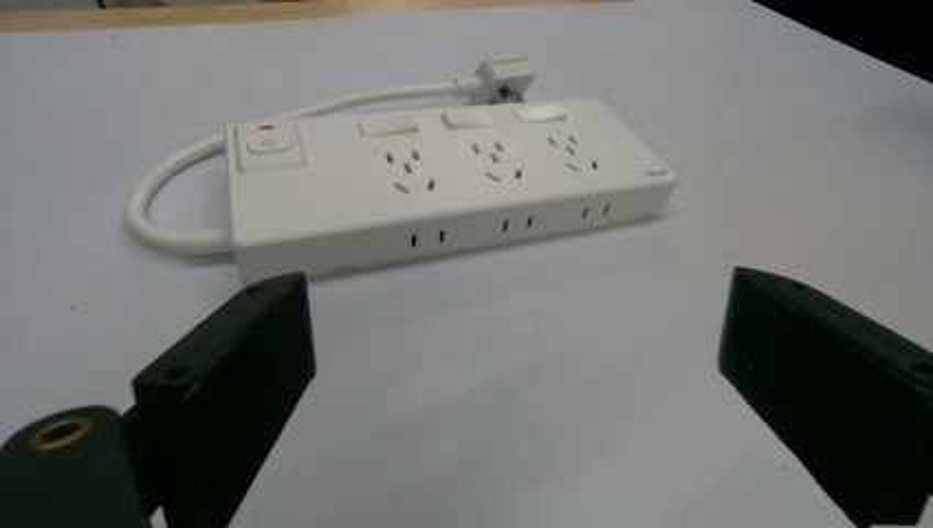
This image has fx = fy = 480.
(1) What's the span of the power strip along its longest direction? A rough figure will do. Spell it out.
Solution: twenty-one centimetres
